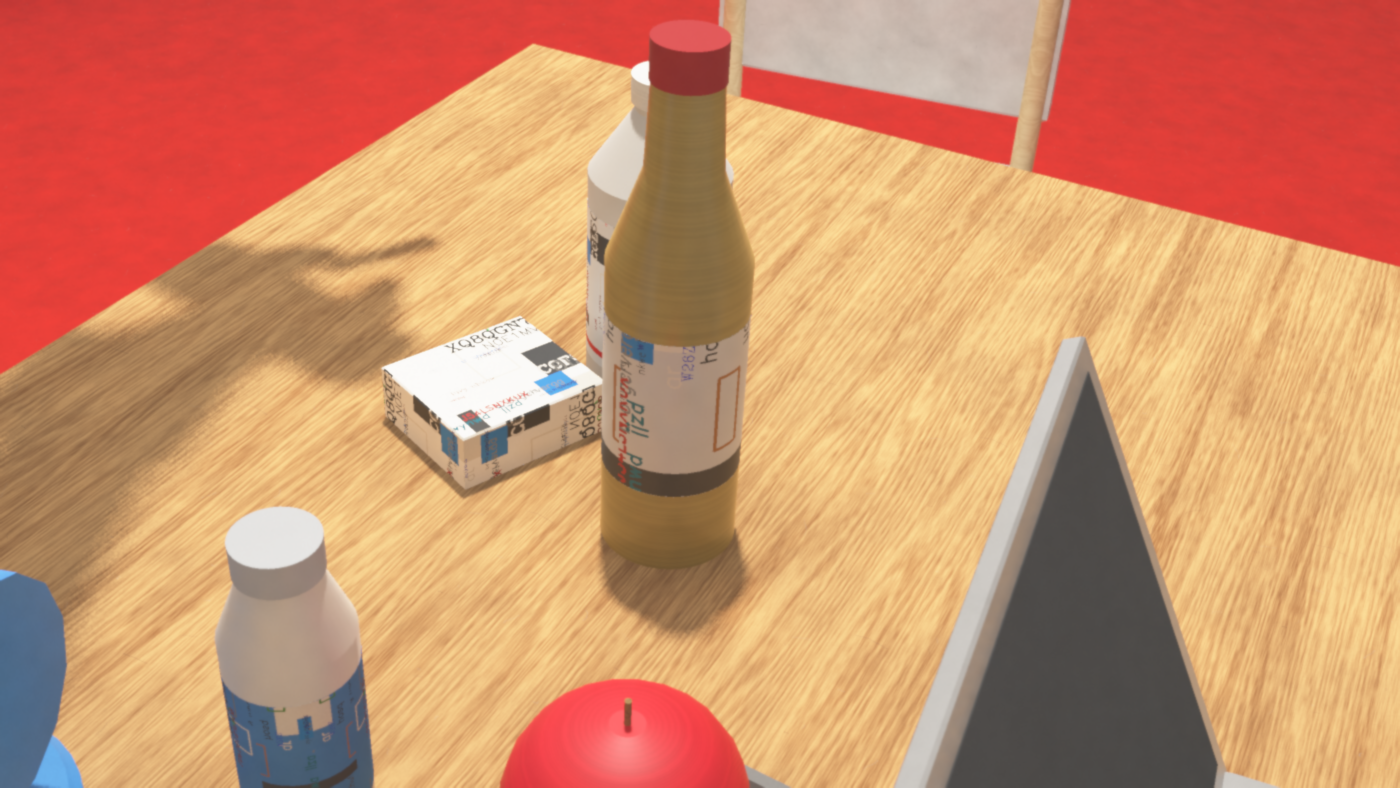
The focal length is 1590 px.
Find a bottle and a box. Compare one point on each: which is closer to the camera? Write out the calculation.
Bottle: at (677, 319), depth ~ 61.5 cm
Box: at (493, 400), depth ~ 73.4 cm
Depths: 61.5 < 73.4
Closer to the camera: bottle
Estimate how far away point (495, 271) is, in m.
0.885
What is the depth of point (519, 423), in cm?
72.7
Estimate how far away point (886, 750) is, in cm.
60.9
